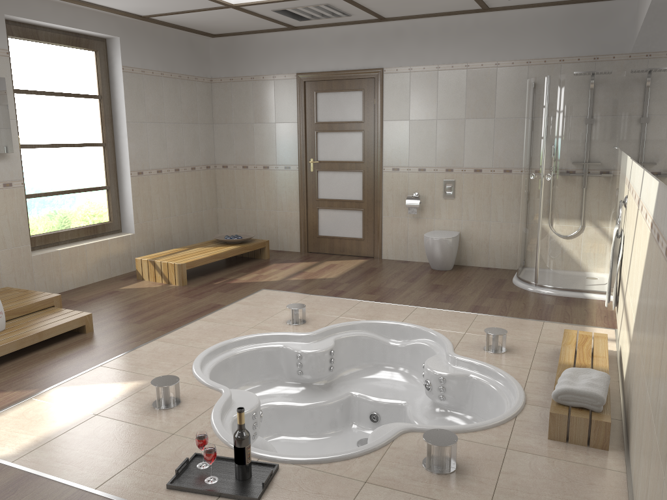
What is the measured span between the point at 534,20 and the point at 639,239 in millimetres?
3494

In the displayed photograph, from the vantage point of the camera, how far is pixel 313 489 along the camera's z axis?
236 cm

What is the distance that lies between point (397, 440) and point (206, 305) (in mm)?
2658

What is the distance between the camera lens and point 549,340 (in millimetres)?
4018

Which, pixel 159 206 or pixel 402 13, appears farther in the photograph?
pixel 159 206

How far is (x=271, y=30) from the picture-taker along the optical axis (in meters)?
6.51

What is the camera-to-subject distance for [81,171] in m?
5.75

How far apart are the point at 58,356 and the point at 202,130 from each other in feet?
13.1

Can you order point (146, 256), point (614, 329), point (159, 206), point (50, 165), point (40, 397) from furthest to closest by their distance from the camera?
1. point (159, 206)
2. point (146, 256)
3. point (50, 165)
4. point (614, 329)
5. point (40, 397)

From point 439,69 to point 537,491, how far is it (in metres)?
4.72

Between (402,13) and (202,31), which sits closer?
(402,13)

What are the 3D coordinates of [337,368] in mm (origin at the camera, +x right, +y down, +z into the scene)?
(27, 881, 4306)

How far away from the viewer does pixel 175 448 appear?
2.67m

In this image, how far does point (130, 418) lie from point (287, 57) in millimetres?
4940

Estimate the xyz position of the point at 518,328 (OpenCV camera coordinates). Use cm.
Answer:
(137, 58, 428)

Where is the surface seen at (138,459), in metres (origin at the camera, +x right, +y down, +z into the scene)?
(-0.87, 0.94, 2.59)

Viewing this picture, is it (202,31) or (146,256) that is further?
(202,31)

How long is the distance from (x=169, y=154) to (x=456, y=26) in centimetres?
344

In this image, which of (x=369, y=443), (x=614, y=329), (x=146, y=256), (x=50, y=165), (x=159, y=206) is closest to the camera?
(x=369, y=443)

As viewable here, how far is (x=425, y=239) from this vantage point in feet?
19.7

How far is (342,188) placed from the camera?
6805mm

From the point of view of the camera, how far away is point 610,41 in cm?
538

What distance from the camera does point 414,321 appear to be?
4466 mm
